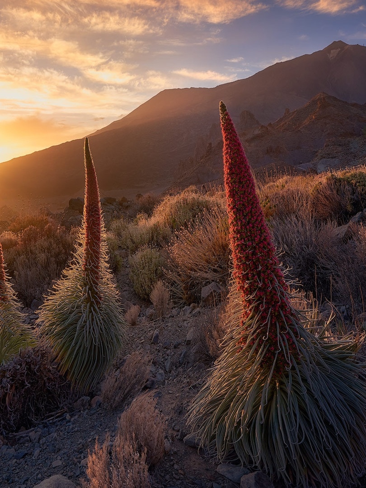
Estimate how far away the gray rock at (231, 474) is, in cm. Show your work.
Endpoints: (217, 466), (241, 478)
Physical size: about 15.9 cm
Size in pixels = sqrt((241 - 217)^2 + (478 - 466)^2) = 27 px
Focal length: about 370 px
Distance from the camera = focal length * physical size / size in pixels = 370 * 15.9 / 27 = 217.9 cm
